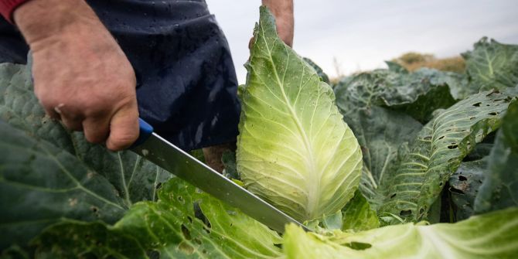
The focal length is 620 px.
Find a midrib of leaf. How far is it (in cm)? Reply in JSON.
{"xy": [308, 144], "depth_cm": 83.4}
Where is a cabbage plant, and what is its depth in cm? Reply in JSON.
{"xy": [293, 132], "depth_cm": 84.0}
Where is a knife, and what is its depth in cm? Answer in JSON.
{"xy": [207, 178], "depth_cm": 73.2}
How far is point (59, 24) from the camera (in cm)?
68.3
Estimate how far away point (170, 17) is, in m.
1.105
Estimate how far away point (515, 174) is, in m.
0.626
